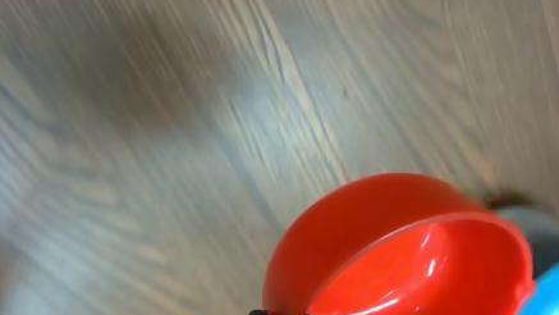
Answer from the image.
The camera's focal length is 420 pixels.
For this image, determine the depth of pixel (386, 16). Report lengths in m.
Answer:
0.317 metres.
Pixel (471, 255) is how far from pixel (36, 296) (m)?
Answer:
0.311 metres.
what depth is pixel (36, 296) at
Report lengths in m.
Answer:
0.303 metres.
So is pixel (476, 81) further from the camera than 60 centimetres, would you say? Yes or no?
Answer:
No.
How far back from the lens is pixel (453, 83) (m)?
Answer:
0.345 metres.
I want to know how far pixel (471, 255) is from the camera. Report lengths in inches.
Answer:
4.3 inches.
